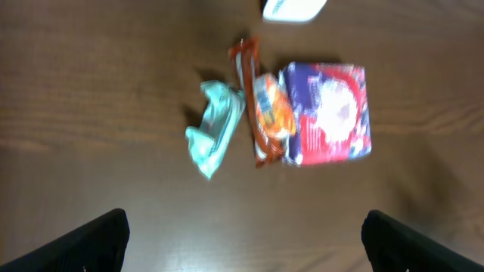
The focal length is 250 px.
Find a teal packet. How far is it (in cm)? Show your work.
Position in the image: (209, 137)
Edge pixels: (194, 161), (227, 85)
Apparent span = sqrt((227 - 194)**2 + (161 - 85)**2) = 83 px
Actual span ~ 10.1 cm
Depth = focal length * actual span / apparent span = 250 * 10.1 / 83 = 30.4 cm
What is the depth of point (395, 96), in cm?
43.3
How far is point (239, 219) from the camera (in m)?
0.34
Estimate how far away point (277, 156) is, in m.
0.34
